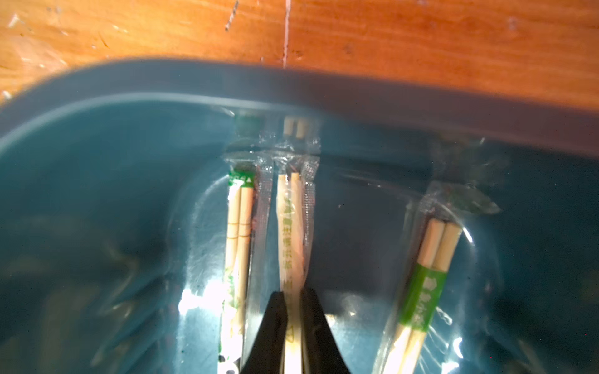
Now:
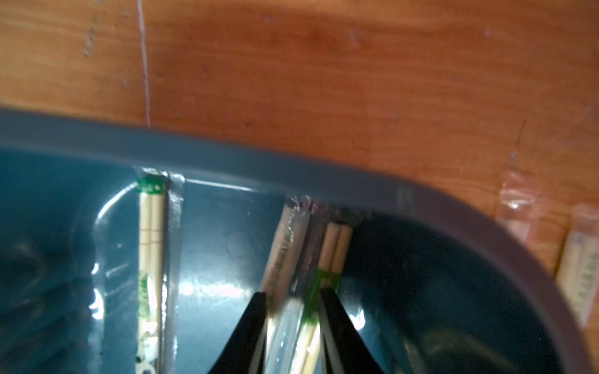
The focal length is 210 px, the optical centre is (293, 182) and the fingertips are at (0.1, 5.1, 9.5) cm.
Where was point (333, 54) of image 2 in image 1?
[488, 43]
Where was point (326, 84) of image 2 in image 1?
[475, 75]
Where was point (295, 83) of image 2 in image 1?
[442, 71]
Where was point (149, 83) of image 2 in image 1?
[288, 61]
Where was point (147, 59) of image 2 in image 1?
[288, 37]
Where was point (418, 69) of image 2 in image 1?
[580, 64]
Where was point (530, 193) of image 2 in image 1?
out of view
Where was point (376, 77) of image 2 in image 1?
[532, 70]
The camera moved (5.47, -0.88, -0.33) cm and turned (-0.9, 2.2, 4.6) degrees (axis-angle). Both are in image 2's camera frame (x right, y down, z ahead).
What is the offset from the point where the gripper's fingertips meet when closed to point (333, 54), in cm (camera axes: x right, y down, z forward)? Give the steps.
In image 1: (488, 43)
Lens distortion: small
Without the rotation = (488, 43) rotated by (0.9, -2.2, -4.6) degrees = (464, 28)
Parallax in x = 464 − 333 = 131 px
Pixels from centre = 464 − 293 = 171 px
Depth = (focal length × move right − pixels from centre × move ahead) ÷ parallax = (210 × 5.47 − 171 × (-0.33)) ÷ 131 = (1148.7 − (-56.43)) ÷ 131 = 1205.13 ÷ 131 = 9.2 cm
Right of the camera ≈ 1.8 cm
Down from the camera ≈ -5.3 cm
From the fingertips = (right, down, depth) − fingertips = (1.8, -5.3, 9.2) − (0.1, 5.1, 9.5) = (1.7, -10.4, -0.3) cm
Would the fingertips close on that exact spot? no
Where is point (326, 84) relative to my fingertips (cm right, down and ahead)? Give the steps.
In image 1: (475, 75)
Lens distortion: small
Without the rotation = (475, 75) rotated by (0.9, -2.2, -4.6) degrees = (454, 61)
Parallax in x = 454 − 326 = 128 px
Pixels from centre = 454 − 293 = 161 px
Depth = (focal length × move right − pixels from centre × move ahead) ÷ parallax = (210 × 5.47 − 161 × (-0.33)) ÷ 128 = (1148.7 − (-53.13)) ÷ 128 = 1201.83 ÷ 128 = 9.4 cm
Right of the camera ≈ 1.5 cm
Down from the camera ≈ -4.1 cm
From the fingertips = (right, down, depth) − fingertips = (1.5, -4.1, 9.4) − (0.1, 5.1, 9.5) = (1.4, -9.2, -0.1) cm
Would the fingertips close on that exact spot? no
